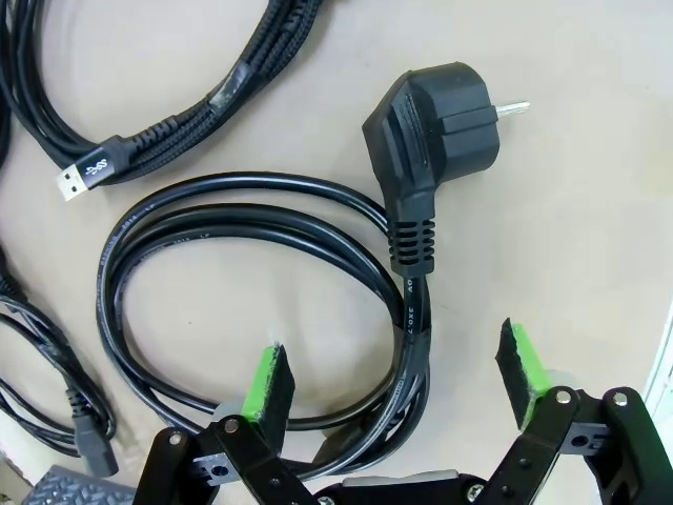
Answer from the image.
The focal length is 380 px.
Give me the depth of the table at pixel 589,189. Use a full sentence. The table at pixel 589,189 lies at roughly 13.7 cm from the camera.
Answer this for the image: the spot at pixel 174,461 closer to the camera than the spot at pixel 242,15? Yes.
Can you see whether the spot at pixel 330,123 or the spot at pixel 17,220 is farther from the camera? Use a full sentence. Between the spot at pixel 330,123 and the spot at pixel 17,220, the greater distance from the camera belongs to the spot at pixel 17,220.
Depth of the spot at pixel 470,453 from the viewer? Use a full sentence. From the lens, the spot at pixel 470,453 is about 19.5 cm away.
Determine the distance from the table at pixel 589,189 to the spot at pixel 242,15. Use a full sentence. Taking depth into account, the table at pixel 589,189 and the spot at pixel 242,15 are 15.8 cm apart.
